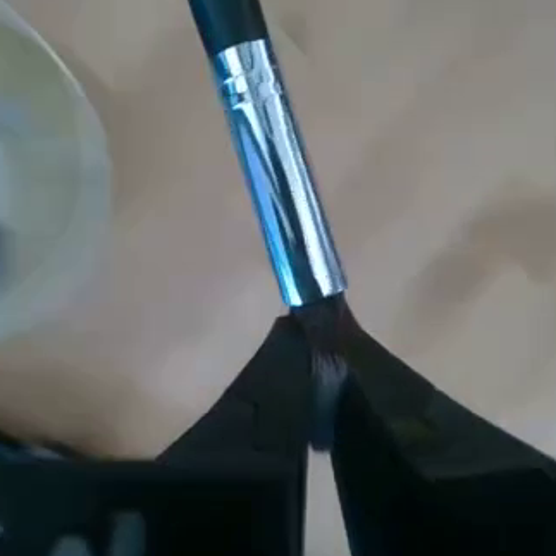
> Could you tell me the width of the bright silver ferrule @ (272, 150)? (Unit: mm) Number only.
10
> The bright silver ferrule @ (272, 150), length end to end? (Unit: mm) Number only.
45
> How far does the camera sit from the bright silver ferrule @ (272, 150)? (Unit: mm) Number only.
95
